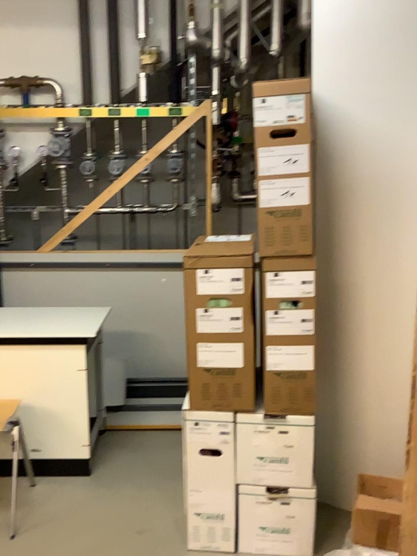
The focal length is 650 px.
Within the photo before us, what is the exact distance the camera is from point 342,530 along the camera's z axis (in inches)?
111

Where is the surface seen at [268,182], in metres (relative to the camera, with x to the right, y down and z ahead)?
(0.21, -0.34, 2.38)

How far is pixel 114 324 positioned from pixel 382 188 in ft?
7.60

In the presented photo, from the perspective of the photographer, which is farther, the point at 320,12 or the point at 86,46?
the point at 86,46

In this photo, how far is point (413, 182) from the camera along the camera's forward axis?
2438 millimetres

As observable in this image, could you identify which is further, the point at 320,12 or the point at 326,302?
the point at 326,302

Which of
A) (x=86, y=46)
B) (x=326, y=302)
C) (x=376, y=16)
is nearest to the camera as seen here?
(x=376, y=16)

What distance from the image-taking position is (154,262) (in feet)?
14.1

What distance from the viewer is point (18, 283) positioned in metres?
4.32

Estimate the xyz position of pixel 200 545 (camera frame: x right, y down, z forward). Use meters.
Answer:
(-0.03, 1.09, 2.63)

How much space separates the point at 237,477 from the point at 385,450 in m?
0.66

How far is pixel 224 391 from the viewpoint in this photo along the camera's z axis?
2531mm

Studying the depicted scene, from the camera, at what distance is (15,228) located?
16.0ft

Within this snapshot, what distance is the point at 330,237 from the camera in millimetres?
2723

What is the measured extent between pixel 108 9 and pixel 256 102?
2.76 meters

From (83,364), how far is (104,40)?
8.32ft

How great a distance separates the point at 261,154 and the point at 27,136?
294 centimetres

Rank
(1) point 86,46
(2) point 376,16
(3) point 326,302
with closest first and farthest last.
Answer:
(2) point 376,16, (3) point 326,302, (1) point 86,46

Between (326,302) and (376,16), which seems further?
(326,302)

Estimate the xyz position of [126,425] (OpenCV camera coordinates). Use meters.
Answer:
(-0.50, 0.90, 3.96)

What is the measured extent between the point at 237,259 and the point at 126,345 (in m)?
2.00

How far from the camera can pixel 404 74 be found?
2.44 m

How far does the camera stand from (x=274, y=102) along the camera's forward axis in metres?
2.35
